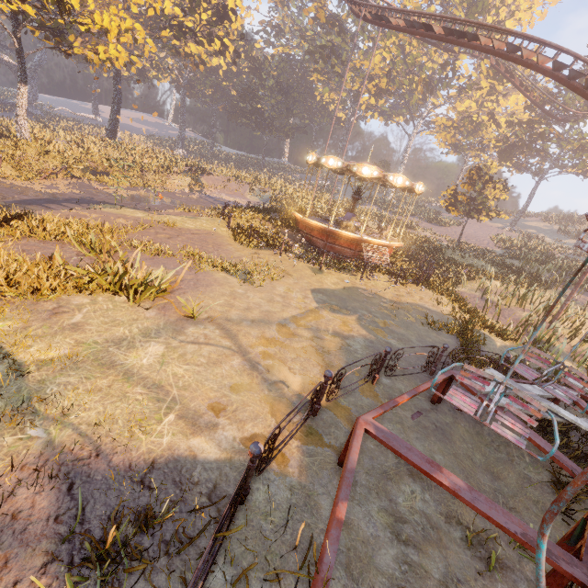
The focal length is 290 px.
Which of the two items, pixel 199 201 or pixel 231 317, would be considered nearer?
pixel 231 317

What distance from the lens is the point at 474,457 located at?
5.86m

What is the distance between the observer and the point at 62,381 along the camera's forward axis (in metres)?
4.38

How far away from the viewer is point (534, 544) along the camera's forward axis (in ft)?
10.4

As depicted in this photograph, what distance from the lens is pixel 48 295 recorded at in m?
6.31

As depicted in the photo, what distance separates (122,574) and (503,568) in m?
4.59

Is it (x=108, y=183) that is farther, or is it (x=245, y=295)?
(x=108, y=183)

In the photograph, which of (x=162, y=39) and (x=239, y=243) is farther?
(x=162, y=39)

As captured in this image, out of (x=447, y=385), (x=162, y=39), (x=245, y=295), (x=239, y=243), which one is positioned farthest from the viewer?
(x=162, y=39)

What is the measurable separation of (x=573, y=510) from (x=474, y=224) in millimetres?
44958

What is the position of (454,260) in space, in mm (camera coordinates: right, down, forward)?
(12551, -2625, 23016)

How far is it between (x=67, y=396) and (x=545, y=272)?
101 ft

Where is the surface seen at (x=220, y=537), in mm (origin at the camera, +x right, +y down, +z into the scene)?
(-732, 2444, 2945)

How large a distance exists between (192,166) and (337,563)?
3536 centimetres

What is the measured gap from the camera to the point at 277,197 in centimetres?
2972

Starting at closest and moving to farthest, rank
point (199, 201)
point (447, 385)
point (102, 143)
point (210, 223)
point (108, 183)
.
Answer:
point (447, 385), point (210, 223), point (108, 183), point (199, 201), point (102, 143)

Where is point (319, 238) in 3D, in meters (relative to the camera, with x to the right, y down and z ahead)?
(1.59, -3.49, 18.45)

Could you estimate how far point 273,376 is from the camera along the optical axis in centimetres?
605

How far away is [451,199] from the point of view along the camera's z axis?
28.6m

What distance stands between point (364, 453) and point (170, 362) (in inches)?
148

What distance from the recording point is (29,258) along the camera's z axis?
7.59 meters

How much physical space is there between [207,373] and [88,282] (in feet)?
12.7

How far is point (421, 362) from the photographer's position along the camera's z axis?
816cm
